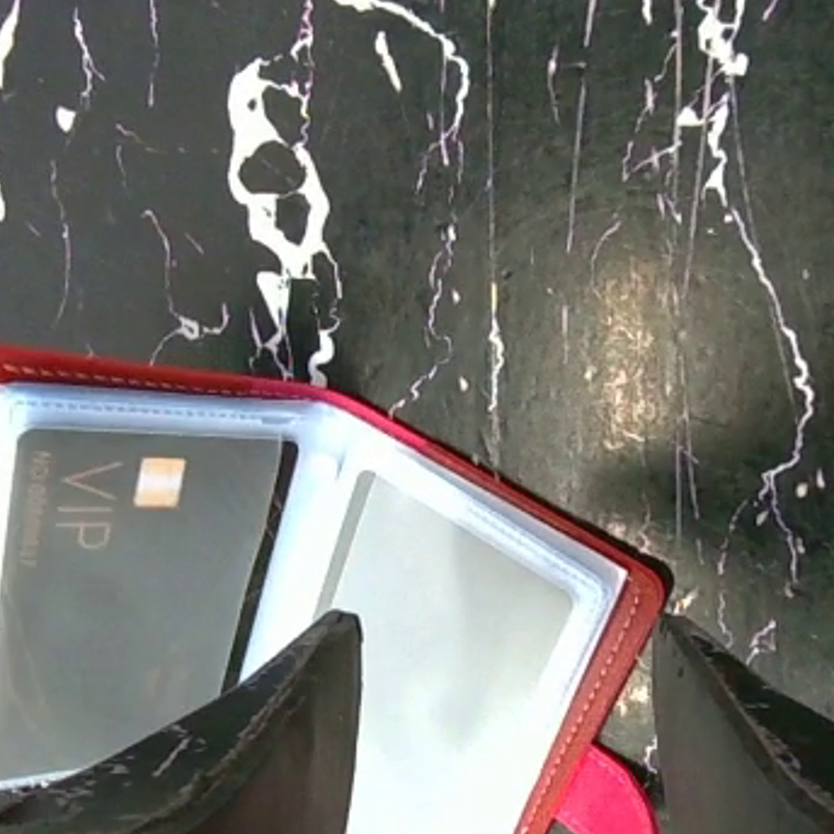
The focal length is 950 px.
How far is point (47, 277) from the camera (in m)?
0.237
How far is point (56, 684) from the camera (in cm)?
19.5
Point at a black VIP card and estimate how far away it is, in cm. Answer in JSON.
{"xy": [136, 534], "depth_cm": 18.9}
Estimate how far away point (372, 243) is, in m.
0.193
